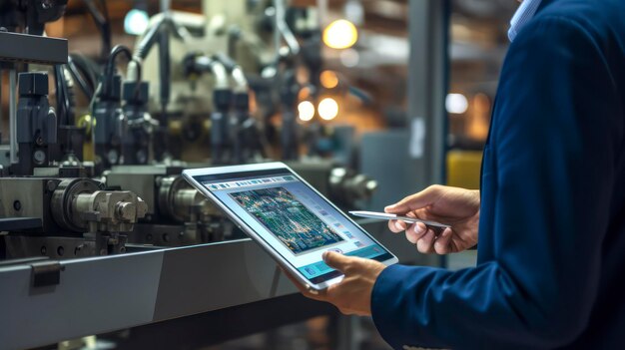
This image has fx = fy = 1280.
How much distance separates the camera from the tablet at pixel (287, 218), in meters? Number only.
1.53
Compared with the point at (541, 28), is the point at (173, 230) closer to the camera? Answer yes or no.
No.
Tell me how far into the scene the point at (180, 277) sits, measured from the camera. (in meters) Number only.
1.58
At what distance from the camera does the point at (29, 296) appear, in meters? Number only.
1.41
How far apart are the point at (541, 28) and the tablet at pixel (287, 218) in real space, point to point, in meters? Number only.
0.42
